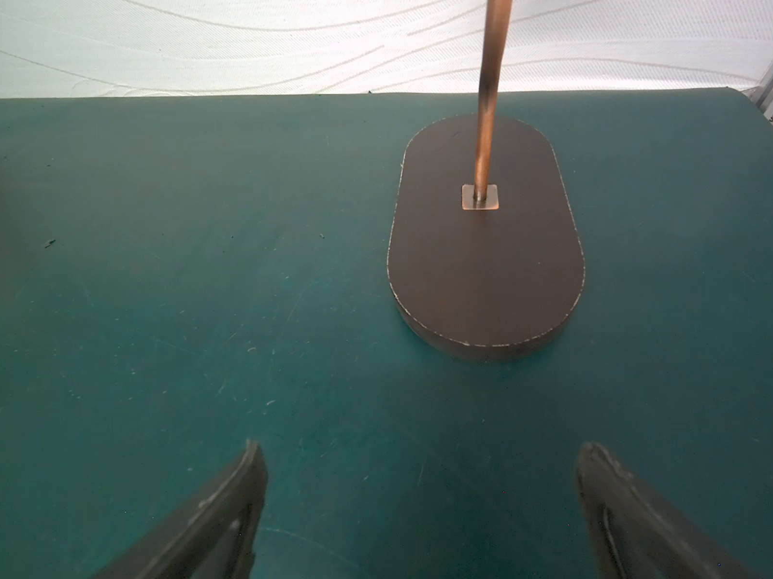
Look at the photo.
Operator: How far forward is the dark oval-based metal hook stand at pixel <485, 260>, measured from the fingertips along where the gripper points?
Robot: 13.1 cm
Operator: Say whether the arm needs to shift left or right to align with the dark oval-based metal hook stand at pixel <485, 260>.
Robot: Right
